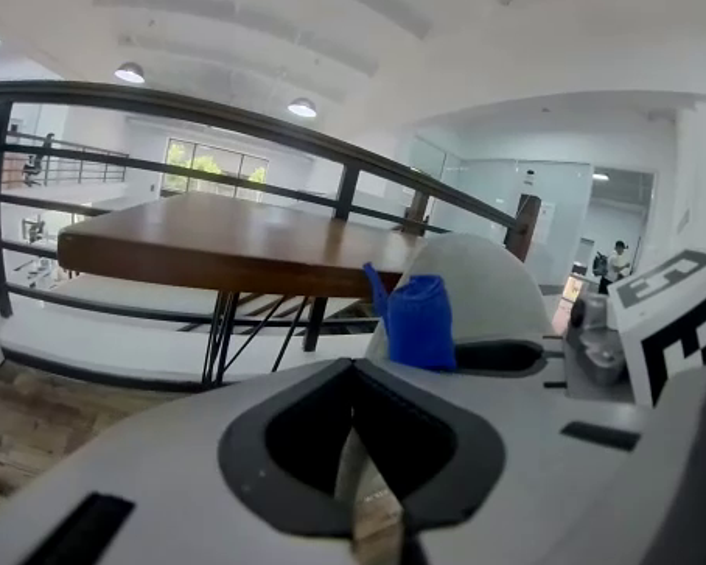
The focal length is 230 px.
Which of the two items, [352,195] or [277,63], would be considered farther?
[277,63]

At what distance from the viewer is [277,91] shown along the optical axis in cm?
423.9

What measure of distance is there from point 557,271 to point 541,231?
2.178 feet

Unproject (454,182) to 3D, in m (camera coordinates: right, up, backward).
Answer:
(2.135, 2.011, -4.383)

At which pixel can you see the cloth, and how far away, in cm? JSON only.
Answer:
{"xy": [422, 322], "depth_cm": 14.1}

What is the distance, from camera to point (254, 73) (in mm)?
3646

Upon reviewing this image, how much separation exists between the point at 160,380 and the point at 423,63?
4.21m

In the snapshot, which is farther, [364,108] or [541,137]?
[364,108]

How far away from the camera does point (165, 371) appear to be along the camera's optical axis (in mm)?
726

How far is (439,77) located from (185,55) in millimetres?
5054

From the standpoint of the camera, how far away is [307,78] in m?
3.80

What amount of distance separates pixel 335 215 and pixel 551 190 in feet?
12.66

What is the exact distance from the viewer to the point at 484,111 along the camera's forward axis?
191.4 cm

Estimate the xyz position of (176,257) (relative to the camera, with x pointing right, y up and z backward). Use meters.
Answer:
(-0.117, 0.013, -0.134)

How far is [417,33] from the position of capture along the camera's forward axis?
2283 millimetres

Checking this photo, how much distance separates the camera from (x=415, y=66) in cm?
255.0

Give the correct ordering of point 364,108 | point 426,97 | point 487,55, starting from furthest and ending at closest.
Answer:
point 364,108 → point 426,97 → point 487,55

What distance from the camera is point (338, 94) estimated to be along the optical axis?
4.29 meters
